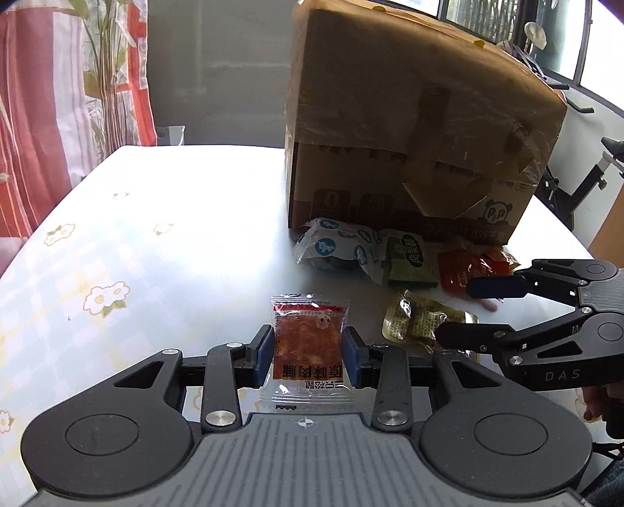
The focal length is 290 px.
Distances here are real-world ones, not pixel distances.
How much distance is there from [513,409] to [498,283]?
180 mm

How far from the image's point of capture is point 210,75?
3.655ft

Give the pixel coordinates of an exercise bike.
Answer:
(592,176)

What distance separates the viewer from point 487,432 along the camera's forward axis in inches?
1.92

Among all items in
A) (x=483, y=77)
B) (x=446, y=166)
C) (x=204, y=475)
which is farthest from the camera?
(x=446, y=166)

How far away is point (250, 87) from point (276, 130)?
0.276 m

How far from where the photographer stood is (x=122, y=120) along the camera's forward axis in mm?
494

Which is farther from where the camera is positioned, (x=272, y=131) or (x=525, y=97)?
(x=272, y=131)

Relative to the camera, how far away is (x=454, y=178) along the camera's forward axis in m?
0.244

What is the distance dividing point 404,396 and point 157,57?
1.520m

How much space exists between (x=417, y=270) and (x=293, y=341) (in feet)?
0.486

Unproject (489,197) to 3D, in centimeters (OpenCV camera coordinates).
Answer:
(20.2, -7.4, 27.3)

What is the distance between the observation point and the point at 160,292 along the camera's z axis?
218 millimetres

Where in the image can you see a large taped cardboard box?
(413,124)

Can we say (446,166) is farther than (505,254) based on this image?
No

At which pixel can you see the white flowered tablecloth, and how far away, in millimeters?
(116, 253), 243 millimeters

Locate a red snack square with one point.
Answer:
(307, 344)

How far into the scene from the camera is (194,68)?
3.505 ft

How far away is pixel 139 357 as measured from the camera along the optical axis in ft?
0.570

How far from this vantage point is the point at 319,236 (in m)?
0.240

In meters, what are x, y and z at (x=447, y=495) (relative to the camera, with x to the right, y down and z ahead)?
(0.025, 0.042, 0.036)
